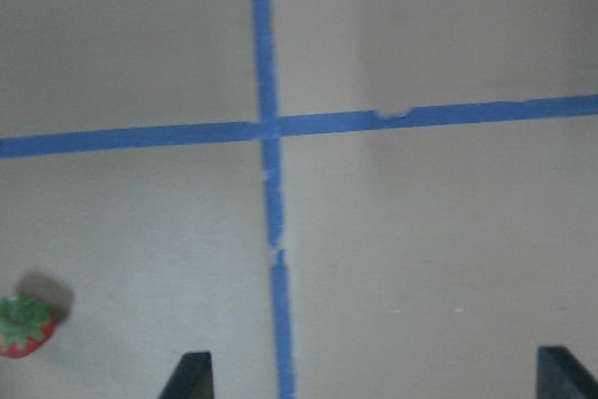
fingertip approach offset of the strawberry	98 mm
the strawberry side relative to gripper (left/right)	Left
